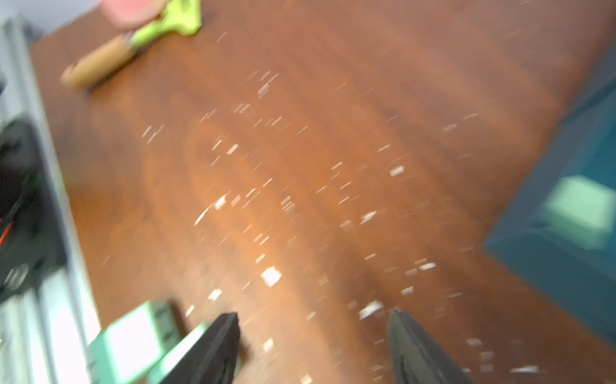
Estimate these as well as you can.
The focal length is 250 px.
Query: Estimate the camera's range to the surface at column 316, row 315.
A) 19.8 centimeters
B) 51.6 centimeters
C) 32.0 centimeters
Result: A) 19.8 centimeters
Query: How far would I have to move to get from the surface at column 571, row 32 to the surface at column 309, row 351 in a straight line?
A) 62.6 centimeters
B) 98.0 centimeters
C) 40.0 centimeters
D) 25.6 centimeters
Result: C) 40.0 centimeters
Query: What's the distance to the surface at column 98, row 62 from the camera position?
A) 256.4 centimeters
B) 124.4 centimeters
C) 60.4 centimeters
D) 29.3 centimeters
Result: D) 29.3 centimeters
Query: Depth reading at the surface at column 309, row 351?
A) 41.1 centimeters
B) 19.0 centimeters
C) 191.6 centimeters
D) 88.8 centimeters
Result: B) 19.0 centimeters
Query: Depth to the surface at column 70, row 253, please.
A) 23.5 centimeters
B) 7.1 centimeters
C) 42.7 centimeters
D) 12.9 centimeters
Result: A) 23.5 centimeters
